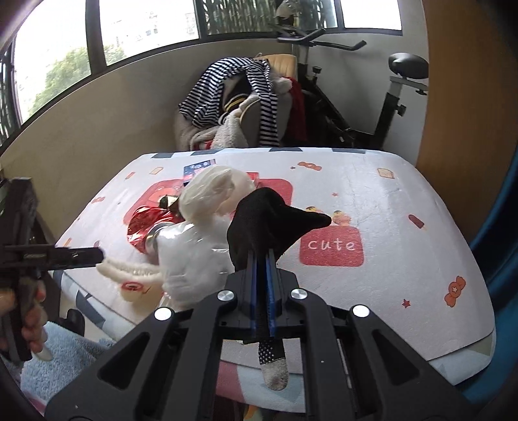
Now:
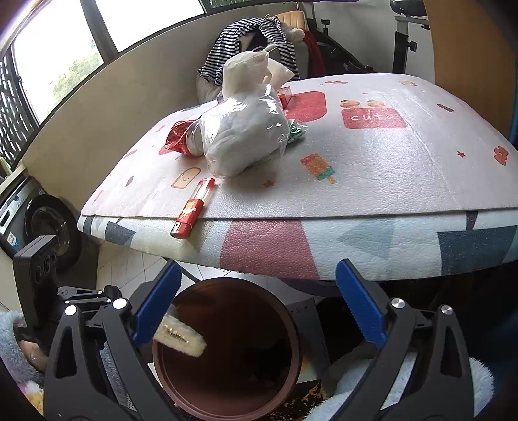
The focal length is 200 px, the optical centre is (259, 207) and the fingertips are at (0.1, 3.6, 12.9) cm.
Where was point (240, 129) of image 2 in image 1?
[192, 281]
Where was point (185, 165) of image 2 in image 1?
[145, 259]
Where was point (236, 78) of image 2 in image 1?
[193, 209]
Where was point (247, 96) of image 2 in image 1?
[202, 237]
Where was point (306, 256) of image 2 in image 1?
[236, 390]
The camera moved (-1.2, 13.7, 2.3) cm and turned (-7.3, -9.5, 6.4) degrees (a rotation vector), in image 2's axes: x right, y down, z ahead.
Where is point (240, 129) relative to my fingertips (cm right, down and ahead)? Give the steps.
Match in image 1: (192, 281)
Lens distortion: too large to triangulate
Depth by eye ~ 18.9 cm
Right of the camera ~ -1.9 cm
Down from the camera ~ -7.8 cm
Offset = (right, down, depth) - fingertips = (-1.9, -7.8, 18.9) - (0.1, 3.6, 12.9) = (-2.0, -11.4, 6.0) cm
Would the fingertips close on that exact spot? no
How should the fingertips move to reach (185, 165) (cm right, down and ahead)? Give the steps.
Match in image 1: (145, 259)
Lens distortion: too large to triangulate
Depth by eye ~ 30.7 cm
Right of the camera ~ -12.1 cm
Down from the camera ~ -6.9 cm
Offset = (right, down, depth) - fingertips = (-12.1, -6.9, 30.7) - (0.1, 3.6, 12.9) = (-12.2, -10.5, 17.8) cm
Would the fingertips close on that exact spot? no
